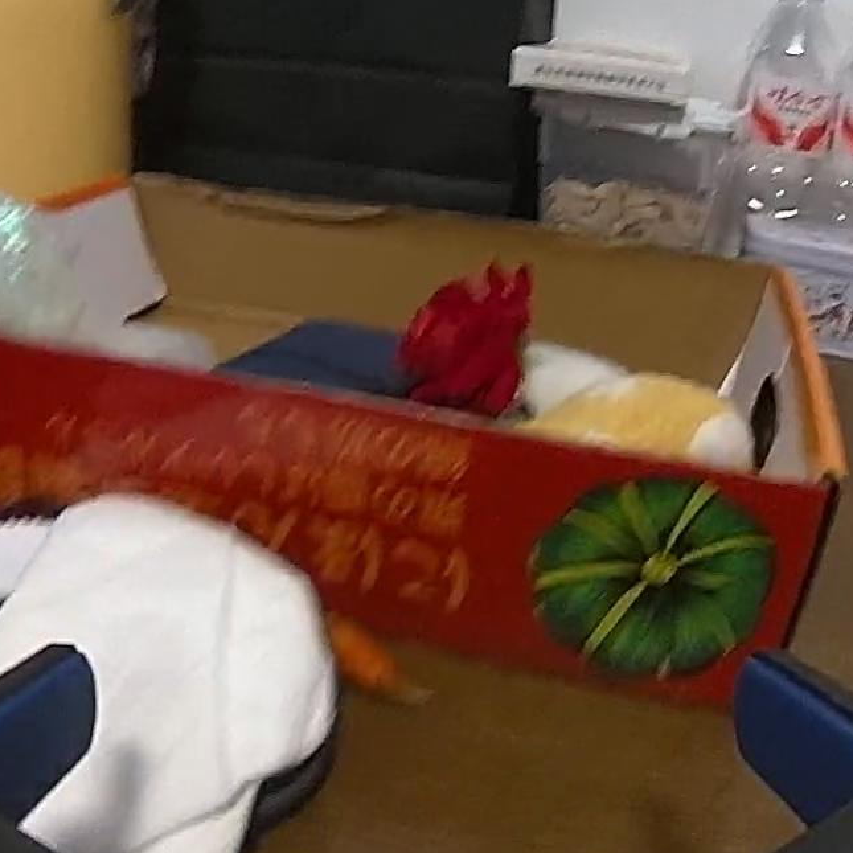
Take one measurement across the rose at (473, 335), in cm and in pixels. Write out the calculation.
Physical size ≈ 3.5 cm
Edges: (408, 326), (521, 343)
Apparent size = √((521 - 408)² + (343 - 326)²) = 114 px
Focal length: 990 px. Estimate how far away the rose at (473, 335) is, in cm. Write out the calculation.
Distance from the camera = focal length · physical size / apparent size = 990 · 3.5 / 114 = 30.4 cm
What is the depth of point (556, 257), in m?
0.438
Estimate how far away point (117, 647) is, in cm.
20.6
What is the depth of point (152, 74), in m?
0.625
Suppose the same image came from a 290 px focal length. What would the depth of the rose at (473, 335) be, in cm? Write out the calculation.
Distance from the camera = focal length · physical size / apparent size = 290 · 3.5 / 114 = 8.9 cm
